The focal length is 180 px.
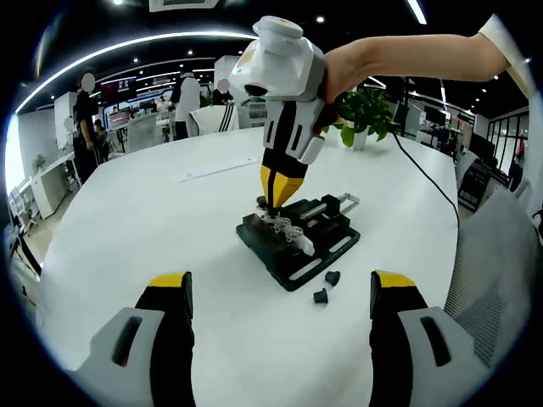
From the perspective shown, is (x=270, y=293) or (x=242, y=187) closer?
(x=270, y=293)

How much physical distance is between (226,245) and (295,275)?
0.109 metres

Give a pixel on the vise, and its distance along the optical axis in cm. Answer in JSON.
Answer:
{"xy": [293, 255], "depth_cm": 20.7}

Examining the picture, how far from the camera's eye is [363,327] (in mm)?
140

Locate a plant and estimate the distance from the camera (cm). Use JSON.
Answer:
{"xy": [366, 111], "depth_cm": 62.4}

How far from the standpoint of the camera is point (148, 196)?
365mm

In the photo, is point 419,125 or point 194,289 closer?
point 194,289

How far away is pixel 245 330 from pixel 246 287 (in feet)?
0.181

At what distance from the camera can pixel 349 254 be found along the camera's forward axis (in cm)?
23.9

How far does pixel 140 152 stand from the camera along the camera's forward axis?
772 millimetres

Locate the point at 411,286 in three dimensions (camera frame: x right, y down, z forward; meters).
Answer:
(0.076, 0.050, 0.072)

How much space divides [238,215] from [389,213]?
309mm

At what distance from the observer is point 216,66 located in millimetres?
3765

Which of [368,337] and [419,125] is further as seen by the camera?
[419,125]

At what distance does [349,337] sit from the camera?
0.434 ft

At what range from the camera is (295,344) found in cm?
13.2

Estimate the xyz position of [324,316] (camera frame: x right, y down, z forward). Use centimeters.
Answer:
(5.1, 12.8, 15.9)

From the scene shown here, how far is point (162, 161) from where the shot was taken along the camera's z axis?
0.592m

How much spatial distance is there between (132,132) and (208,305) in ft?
7.481
